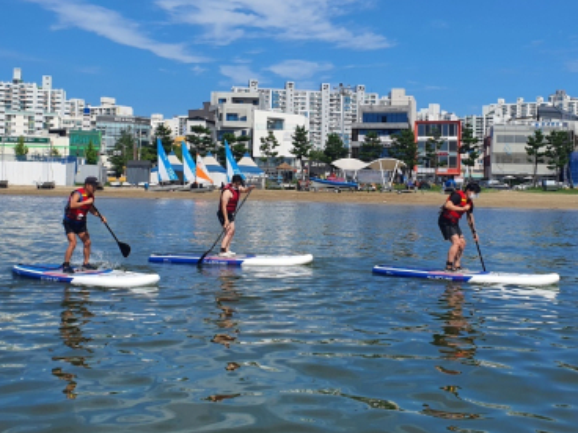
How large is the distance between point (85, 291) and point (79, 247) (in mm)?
9343

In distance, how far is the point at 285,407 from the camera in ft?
23.8

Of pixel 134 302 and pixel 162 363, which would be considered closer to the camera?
pixel 162 363

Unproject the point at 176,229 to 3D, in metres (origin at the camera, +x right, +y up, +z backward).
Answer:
(-5.25, -0.60, -31.99)

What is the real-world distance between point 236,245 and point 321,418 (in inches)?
728

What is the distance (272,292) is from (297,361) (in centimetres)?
556

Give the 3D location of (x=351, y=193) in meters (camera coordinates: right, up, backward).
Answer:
(7.05, 2.61, -76.62)

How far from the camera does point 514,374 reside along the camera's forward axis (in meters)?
8.63

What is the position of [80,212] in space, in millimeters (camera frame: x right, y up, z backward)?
(-4875, 107, -16040)

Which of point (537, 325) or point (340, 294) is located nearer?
point (537, 325)

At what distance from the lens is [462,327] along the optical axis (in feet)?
37.4

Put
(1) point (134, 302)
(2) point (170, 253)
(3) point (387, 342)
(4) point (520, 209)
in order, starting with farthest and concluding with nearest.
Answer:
(4) point (520, 209) → (2) point (170, 253) → (1) point (134, 302) → (3) point (387, 342)

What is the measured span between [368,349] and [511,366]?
6.39 feet

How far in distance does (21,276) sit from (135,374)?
28.9ft

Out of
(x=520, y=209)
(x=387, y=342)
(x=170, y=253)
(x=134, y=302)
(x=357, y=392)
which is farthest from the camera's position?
(x=520, y=209)

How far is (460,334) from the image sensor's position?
1080cm

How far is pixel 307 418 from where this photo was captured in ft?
22.9

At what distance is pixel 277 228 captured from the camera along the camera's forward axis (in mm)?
34133

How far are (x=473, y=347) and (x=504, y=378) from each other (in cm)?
160

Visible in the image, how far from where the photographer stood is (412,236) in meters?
30.6

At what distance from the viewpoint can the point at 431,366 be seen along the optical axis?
8944 millimetres

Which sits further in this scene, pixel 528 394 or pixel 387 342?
pixel 387 342

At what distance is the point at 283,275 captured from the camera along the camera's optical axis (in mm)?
17165
